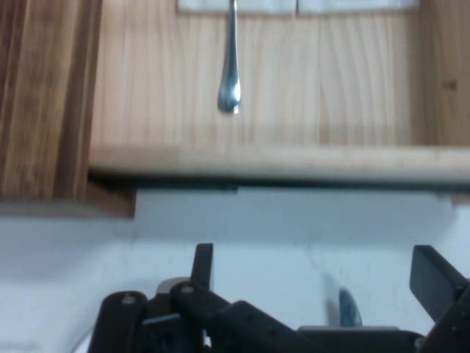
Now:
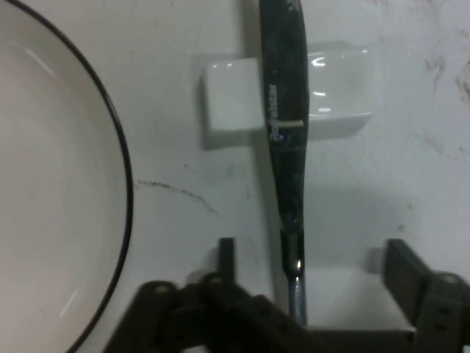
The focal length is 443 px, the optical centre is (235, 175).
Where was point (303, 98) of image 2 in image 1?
out of view
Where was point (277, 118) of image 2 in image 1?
out of view
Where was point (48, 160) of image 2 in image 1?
out of view
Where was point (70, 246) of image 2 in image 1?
out of view
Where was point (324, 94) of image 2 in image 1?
out of view
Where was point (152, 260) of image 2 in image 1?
out of view
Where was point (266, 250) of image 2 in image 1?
out of view
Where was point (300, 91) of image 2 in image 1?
out of view
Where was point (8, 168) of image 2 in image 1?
out of view
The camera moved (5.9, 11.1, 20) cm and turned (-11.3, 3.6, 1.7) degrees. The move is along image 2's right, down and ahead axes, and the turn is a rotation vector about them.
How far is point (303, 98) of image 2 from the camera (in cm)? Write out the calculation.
Match in image 1: out of view, so can't triangulate
Estimated depth ~ 17.8 cm
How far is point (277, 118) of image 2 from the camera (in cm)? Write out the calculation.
Match in image 1: out of view, so can't triangulate
Estimated depth ~ 18.2 cm
